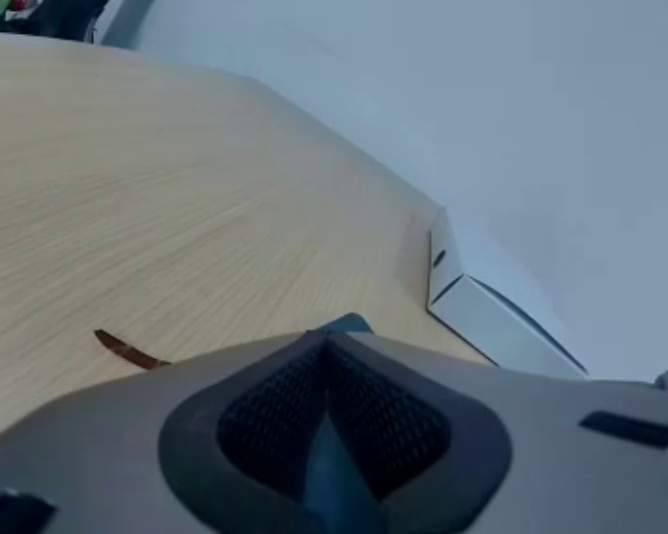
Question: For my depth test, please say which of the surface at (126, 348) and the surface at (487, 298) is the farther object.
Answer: The surface at (487, 298).

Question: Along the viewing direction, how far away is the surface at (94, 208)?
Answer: 16.7 centimetres.

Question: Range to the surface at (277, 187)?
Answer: 34.8 centimetres.

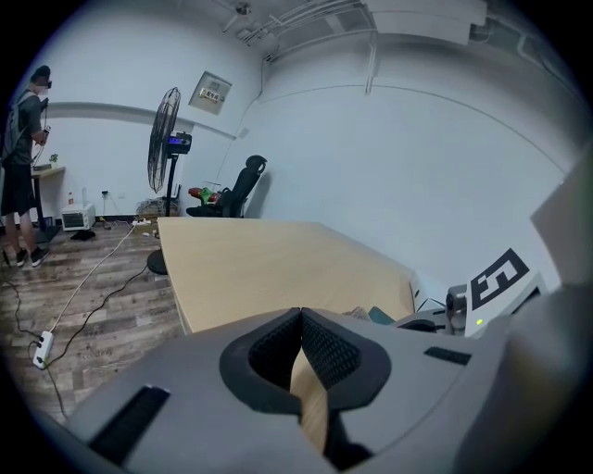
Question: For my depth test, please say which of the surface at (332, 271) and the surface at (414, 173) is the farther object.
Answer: The surface at (414, 173).

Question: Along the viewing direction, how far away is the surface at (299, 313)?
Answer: 9.5 centimetres.

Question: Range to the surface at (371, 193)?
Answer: 94.0 centimetres.

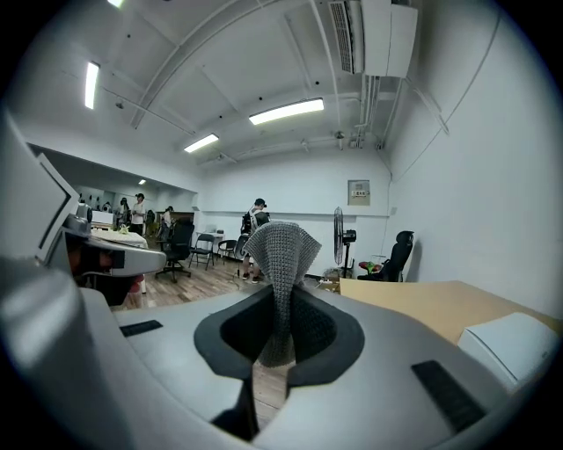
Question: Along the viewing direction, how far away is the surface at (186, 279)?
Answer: 203.1 centimetres.

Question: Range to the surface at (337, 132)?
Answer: 207.4 centimetres.

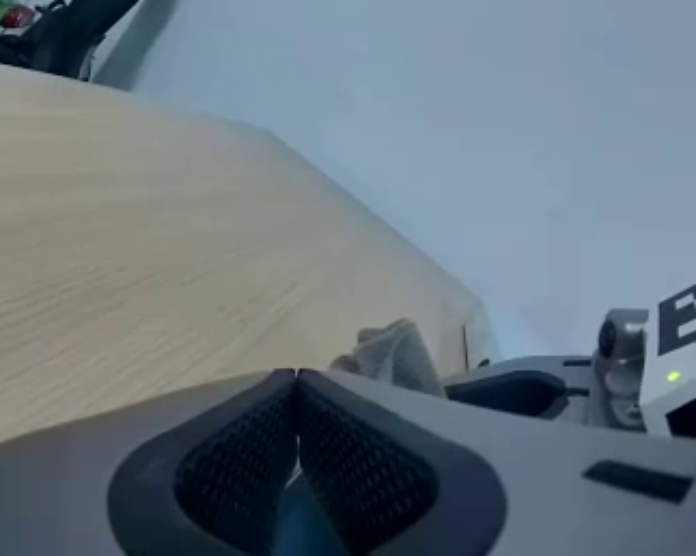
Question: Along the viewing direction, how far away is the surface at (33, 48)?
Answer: 65.1 centimetres.

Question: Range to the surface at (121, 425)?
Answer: 7.2 centimetres.

